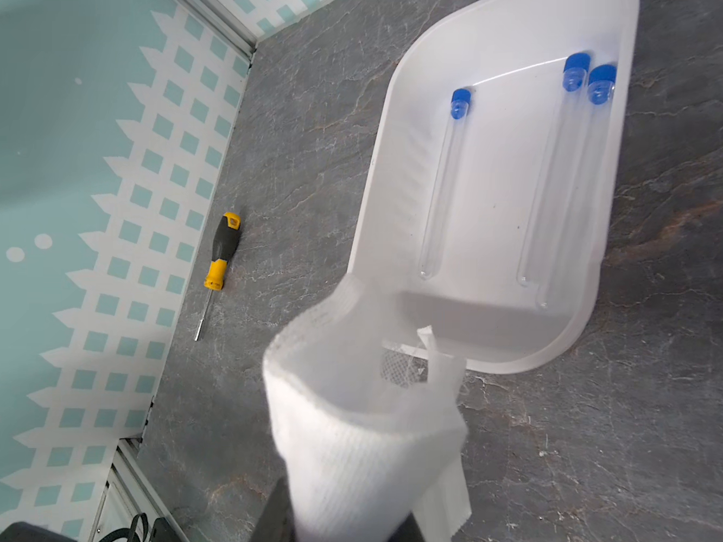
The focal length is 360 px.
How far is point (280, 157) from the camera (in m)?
0.52
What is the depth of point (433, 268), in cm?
31.5
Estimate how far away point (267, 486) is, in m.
0.39
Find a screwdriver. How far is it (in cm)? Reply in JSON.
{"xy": [228, 231], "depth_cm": 52.3}
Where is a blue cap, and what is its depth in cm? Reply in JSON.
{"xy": [579, 59], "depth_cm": 26.4}
